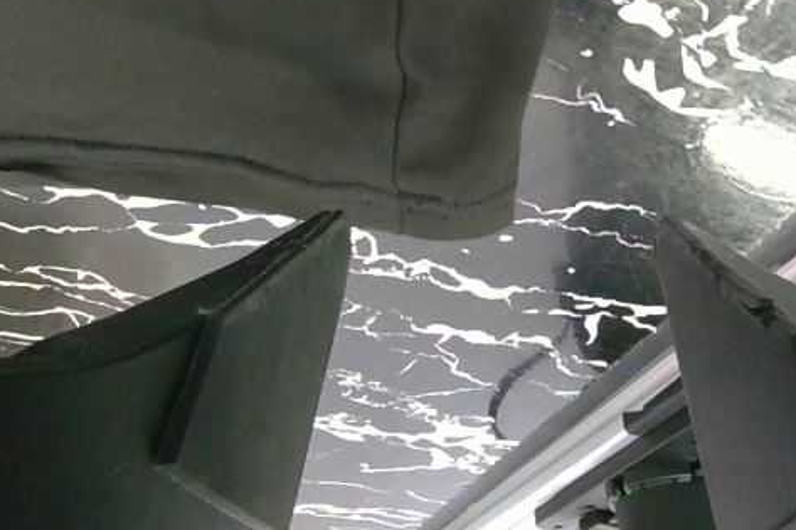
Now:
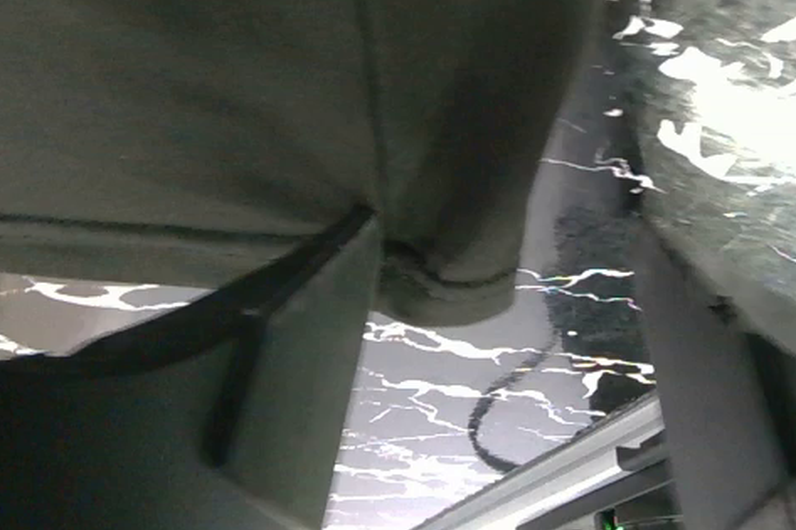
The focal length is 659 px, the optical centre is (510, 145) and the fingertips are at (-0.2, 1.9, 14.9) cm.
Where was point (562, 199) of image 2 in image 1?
[552, 132]
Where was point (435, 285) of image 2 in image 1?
[449, 209]
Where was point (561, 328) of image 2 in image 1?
[561, 265]
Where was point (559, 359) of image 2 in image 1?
[562, 299]
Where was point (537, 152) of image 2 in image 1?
[527, 87]
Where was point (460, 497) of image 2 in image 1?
[481, 469]
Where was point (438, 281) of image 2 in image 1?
[452, 206]
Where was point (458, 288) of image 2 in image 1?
[473, 209]
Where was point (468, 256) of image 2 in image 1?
[475, 180]
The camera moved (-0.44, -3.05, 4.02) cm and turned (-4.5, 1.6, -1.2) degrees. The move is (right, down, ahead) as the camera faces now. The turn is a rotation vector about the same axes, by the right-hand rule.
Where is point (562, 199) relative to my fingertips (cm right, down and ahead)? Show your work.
Match in image 1: (552, 132)
Lens distortion: small
Without the rotation = (552, 132) rotated by (4.5, -1.6, 1.2) degrees = (535, 81)
Parallax in y = 81 - 199 = -118 px
Pixels from centre = 81 - 145 = -64 px
Depth = (focal length × move down - pixels from centre × move ahead) / parallax = (659 × (-3.05) - (-64) × 4.02) / (-118) = (-2009.95 - (-257.28)) / (-118) = -1752.67 / (-118) = 14.9 cm
Right of the camera = (x - centre x) × depth / focal length = (562 - 510) × 14.9 / 659 = 1.2 cm
Down from the camera = (y - centre y) × depth / focal length = (199 - 145) × 14.9 / 659 = 1.2 cm
Offset = (right, down, depth) - fingertips = (1.2, 1.2, 14.9) - (-0.2, 1.9, 14.9) = (1.4, -0.7, 0.0) cm
Between the fingers? yes
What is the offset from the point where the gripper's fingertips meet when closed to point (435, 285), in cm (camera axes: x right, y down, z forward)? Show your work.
Match in image 1: (449, 209)
Lens distortion: small
Without the rotation = (449, 209) rotated by (4.5, -1.6, 1.2) degrees = (430, 156)
Parallax in y = 156 - 285 = -129 px
Pixels from centre = 156 - 145 = 11 px
Depth = (focal length × move down - pixels from centre × move ahead) / parallax = (659 × (-3.05) - 11 × 4.02) / (-129) = (-2009.95 - 44.22) / (-129) = -2054.17 / (-129) = 15.9 cm
Right of the camera = (x - centre x) × depth / focal length = (435 - 510) × 15.9 / 659 = -1.8 cm
Down from the camera = (y - centre y) × depth / focal length = (285 - 145) × 15.9 / 659 = 3.4 cm
Offset = (right, down, depth) - fingertips = (-1.8, 3.4, 15.9) - (-0.2, 1.9, 14.9) = (-1.6, 1.5, 1.0) cm
Between the fingers? maybe
